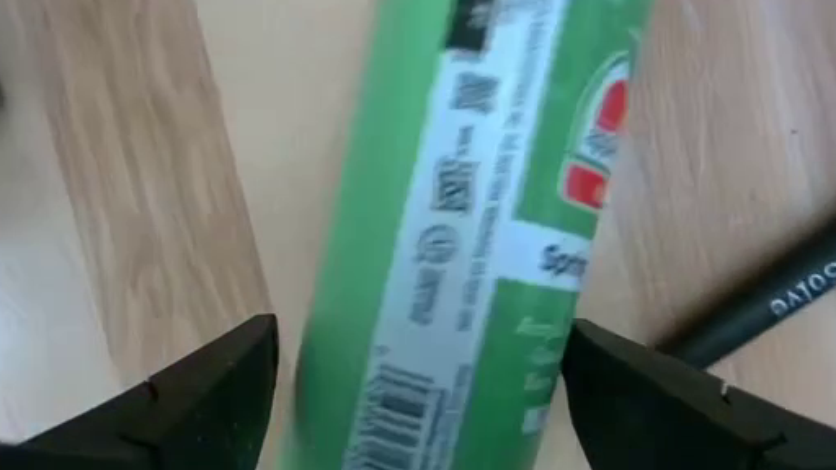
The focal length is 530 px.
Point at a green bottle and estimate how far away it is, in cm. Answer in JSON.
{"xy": [482, 155], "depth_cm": 8.3}
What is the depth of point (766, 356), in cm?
12.0
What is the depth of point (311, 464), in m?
0.092
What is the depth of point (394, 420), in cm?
8.5
